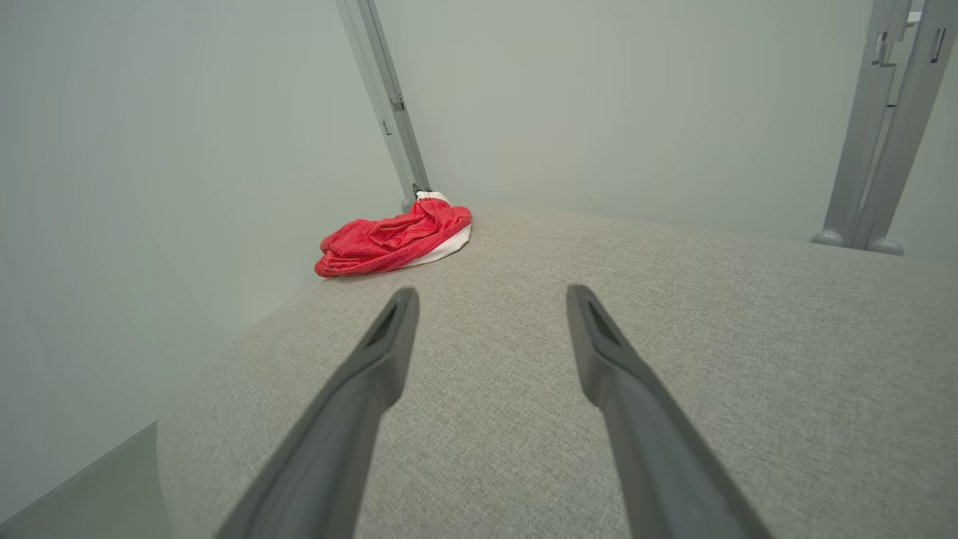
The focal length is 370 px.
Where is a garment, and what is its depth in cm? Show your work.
Location: (392, 237)
Endpoints: (317, 274), (467, 209)
Span in pixels = sqrt((467 - 317)^2 + (274 - 209)^2) = 163 px
Actual span: about 22.2 cm
Depth = focal length * actual span / span in pixels = 370 * 22.2 / 163 = 50.4 cm
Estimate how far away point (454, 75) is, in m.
0.880
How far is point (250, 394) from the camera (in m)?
0.333
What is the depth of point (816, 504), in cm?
15.5
